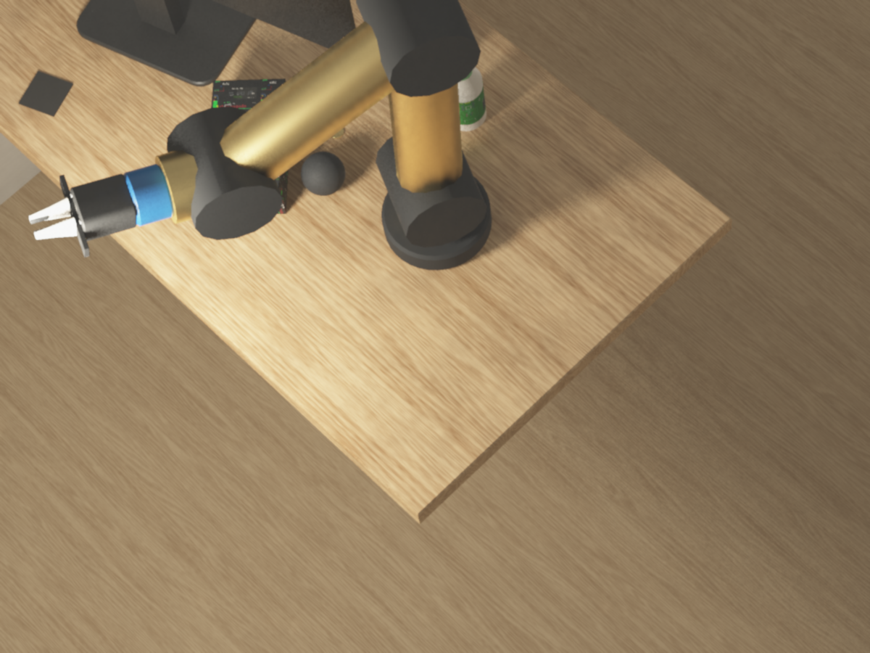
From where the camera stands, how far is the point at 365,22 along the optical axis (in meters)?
2.47

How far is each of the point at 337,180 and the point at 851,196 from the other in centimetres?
115.8

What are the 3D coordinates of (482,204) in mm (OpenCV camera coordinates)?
(58, -148, 2737)

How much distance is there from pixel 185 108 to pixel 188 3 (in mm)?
160

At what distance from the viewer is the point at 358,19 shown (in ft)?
9.86

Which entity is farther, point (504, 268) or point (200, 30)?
point (200, 30)

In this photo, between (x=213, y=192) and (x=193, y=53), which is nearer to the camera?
(x=213, y=192)

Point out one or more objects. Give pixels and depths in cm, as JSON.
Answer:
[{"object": "tile", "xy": [46, 93], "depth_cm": 299.4}]

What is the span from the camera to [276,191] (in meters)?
2.56

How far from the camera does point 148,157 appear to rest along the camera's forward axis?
9.643ft

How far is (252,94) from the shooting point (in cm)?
289.4

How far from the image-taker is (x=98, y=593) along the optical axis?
11.465 ft

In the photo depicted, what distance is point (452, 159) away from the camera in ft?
8.74

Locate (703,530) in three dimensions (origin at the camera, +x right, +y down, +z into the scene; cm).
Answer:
(41.2, 31.3, 345.3)

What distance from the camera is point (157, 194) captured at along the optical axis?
2545mm

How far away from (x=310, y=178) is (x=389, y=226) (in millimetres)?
121

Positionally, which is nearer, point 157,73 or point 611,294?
point 611,294

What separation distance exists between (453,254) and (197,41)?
0.49m
